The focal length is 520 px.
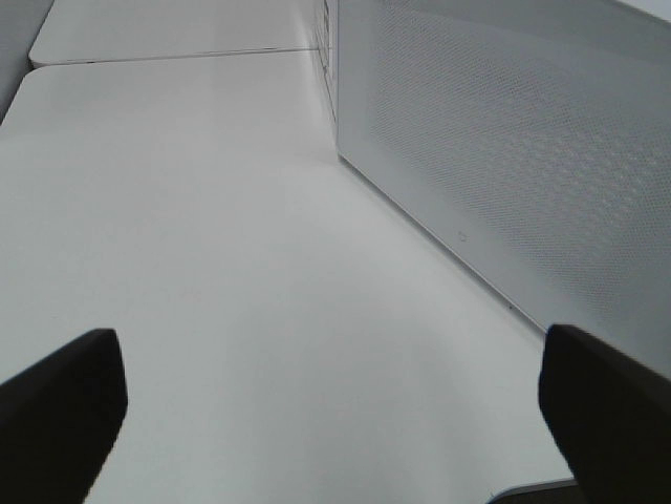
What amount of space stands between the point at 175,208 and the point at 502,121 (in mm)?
315

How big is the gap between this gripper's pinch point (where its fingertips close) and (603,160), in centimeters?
24.3

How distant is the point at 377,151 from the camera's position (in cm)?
48.0

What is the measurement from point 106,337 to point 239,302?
1.073 feet

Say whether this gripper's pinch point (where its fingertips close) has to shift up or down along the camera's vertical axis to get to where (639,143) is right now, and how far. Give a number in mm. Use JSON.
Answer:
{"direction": "up", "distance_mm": 77}

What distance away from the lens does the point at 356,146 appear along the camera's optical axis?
0.506 meters

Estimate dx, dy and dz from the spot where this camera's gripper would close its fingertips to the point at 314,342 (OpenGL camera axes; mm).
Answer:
(-15, -58, -289)

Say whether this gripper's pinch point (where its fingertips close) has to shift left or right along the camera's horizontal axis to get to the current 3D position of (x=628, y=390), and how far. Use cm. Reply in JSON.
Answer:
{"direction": "right", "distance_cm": 5.1}

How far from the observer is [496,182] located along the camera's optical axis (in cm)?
37.3

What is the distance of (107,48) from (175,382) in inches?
19.76

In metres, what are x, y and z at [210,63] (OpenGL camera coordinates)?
(-0.160, 0.214, -0.674)

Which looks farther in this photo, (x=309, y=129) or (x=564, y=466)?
(x=309, y=129)

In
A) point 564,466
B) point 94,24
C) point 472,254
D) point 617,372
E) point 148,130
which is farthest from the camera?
point 94,24

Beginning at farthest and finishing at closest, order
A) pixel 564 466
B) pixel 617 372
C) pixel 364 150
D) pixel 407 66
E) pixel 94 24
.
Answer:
1. pixel 94 24
2. pixel 364 150
3. pixel 407 66
4. pixel 564 466
5. pixel 617 372

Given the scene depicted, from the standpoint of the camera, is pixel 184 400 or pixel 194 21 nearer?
pixel 184 400

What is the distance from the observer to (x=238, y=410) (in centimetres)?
37.4

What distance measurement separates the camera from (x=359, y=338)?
412 mm

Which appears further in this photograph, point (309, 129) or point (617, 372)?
point (309, 129)

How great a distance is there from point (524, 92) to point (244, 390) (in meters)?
0.280

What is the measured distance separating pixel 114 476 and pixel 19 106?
0.463 m

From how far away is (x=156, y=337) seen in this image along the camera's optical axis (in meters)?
0.413

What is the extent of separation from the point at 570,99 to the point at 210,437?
1.038 feet

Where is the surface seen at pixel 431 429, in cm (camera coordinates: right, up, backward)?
(6.9, -14.1, -36.5)

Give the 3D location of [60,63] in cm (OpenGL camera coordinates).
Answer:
(-35.1, 21.3, -67.1)

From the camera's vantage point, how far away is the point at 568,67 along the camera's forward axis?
0.943 ft

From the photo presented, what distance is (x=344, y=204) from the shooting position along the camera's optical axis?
1.670ft

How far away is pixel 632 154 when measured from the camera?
0.919 ft
